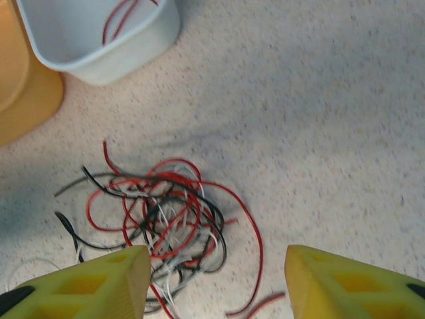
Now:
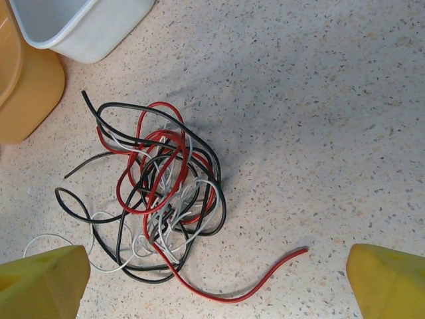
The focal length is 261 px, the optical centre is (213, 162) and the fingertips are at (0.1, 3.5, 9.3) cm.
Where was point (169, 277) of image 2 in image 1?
[157, 310]
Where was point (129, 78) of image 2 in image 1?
[137, 110]
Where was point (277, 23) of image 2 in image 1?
[286, 98]
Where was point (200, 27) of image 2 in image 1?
[215, 81]
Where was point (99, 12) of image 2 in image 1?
[124, 50]
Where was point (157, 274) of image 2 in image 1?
[147, 306]
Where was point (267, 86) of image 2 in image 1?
[271, 151]
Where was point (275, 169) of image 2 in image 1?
[269, 226]
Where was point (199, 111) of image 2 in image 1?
[206, 160]
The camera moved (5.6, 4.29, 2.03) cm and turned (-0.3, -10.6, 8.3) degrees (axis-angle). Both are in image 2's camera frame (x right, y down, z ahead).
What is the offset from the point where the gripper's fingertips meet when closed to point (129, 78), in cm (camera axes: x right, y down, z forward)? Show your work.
In image 1: (137, 110)
Lens distortion: small
With the camera's turn undone = (137, 110) rotated by (0.3, 10.6, -8.3) degrees = (181, 118)
Shift in x = 181 − 129 = 52 px
Pixels from centre = 181 − 213 = -32 px
Depth = (focal length × move right − pixels from centre × move ahead) / shift = (261 × 5.6 − (-32) × 2.03) / 52 = (1461.6 − (-64.96)) / 52 = 1526.56 / 52 = 29.4 cm
Right of the camera = (x − centre x) × depth / focal length = (129 − 213) × 29.4 / 261 = -9.5 cm
Down from the camera = (y − centre y) × depth / focal length = (78 − 162) × 29.4 / 261 = -9.5 cm
Offset = (right, down, depth) − fingertips = (-9.5, -9.5, 29.4) − (0.1, 3.5, 9.3) = (-9.6, -13.0, 20.1) cm
Between the fingers? no
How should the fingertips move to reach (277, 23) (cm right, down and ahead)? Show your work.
In image 1: (286, 98)
Lens distortion: small
With the camera's turn undone = (286, 98) rotated by (0.3, 10.6, -8.3) degrees = (330, 78)
Shift in y = 78 − 23 = 55 px
Pixels from centre = 78 − 162 = -84 px
Depth = (focal length × move down − pixels from centre × move ahead) / shift = (261 × 4.29 − (-84) × 2.03) / 55 = (1119.69 − (-170.52)) / 55 = 1290.21 / 55 = 23.5 cm
Right of the camera = (x − centre x) × depth / focal length = (277 − 213) × 23.5 / 261 = 5.8 cm
Down from the camera = (y − centre y) × depth / focal length = (23 − 162) × 23.5 / 261 = -12.5 cm
Offset = (right, down, depth) − fingertips = (5.8, -12.5, 23.5) − (0.1, 3.5, 9.3) = (5.7, -16.0, 14.2) cm
Between the fingers? no
